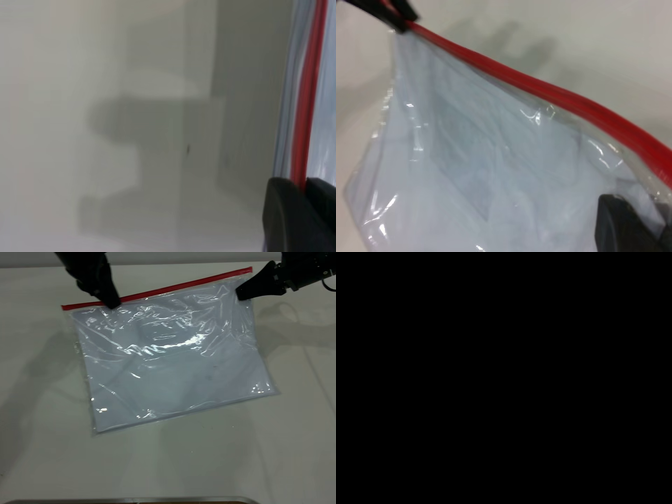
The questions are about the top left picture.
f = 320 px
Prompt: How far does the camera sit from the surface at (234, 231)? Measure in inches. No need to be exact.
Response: ~9 inches

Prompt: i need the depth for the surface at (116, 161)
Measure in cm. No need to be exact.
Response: ~23 centimetres

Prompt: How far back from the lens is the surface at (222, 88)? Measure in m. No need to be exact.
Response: ~0.23 metres

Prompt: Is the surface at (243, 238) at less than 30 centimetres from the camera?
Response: yes

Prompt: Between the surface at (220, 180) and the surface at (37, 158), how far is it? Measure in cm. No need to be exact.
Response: ~13 centimetres

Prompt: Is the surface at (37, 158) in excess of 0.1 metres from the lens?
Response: yes

